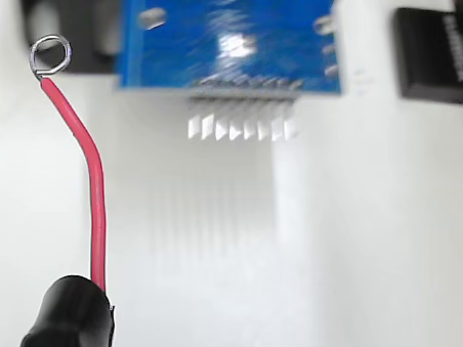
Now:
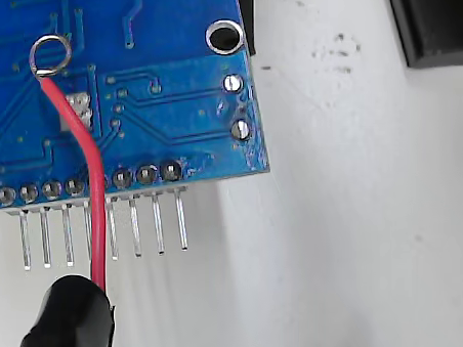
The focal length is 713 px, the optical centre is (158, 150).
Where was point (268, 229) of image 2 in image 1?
[303, 175]
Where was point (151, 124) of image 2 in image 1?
[282, 59]
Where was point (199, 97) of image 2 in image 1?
[308, 52]
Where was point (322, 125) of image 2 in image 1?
[343, 120]
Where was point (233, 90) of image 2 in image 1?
[327, 52]
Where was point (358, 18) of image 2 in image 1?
[372, 62]
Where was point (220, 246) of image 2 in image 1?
[271, 180]
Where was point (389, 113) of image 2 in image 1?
[386, 121]
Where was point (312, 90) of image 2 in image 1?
[339, 98]
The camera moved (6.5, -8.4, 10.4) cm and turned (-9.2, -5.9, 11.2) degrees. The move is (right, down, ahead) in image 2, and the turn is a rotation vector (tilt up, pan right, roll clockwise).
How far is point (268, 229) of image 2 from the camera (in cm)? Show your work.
In image 1: (303, 175)
Lens distortion: small
Corrected for the turn = (303, 175) rotated by (9.2, 5.9, -11.2) degrees = (374, 23)
Parallax in y = 23 - 229 = -206 px
Pixels from centre = 23 - 150 = -127 px
Depth = (focal length * move down - pixels from centre * move ahead) / parallax = (713 * (-8.4) - (-127) * 10.4) / (-206) = (-5989.2 - (-1320.8)) / (-206) = -4668.4 / (-206) = 22.7 cm
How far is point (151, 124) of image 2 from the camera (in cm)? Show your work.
In image 1: (282, 59)
Lens distortion: small
Corrected for the turn = (282, 59) rotated by (9.2, 5.9, -11.2) degrees = (332, -95)
Parallax in y = -95 - 124 = -219 px
Pixels from centre = -95 - 150 = -245 px
Depth = (focal length * move down - pixels from centre * move ahead) / parallax = (713 * (-8.4) - (-245) * 10.4) / (-219) = (-5989.2 - (-2548)) / (-219) = -3441.2 / (-219) = 15.7 cm
